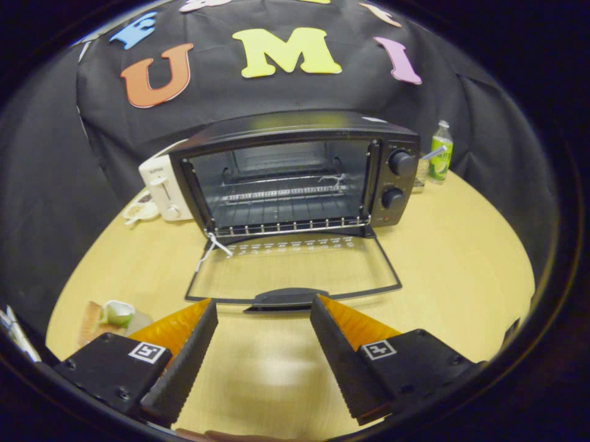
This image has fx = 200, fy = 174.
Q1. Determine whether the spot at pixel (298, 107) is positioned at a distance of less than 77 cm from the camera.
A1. Yes.

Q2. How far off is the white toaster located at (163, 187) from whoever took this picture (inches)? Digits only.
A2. 11.8

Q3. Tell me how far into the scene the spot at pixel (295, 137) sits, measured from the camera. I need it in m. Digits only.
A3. 0.198

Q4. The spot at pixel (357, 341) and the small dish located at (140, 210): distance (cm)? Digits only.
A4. 56.2

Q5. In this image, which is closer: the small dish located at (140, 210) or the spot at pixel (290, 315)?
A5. spot at pixel (290, 315)

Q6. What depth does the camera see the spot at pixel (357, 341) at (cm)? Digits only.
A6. 8.0

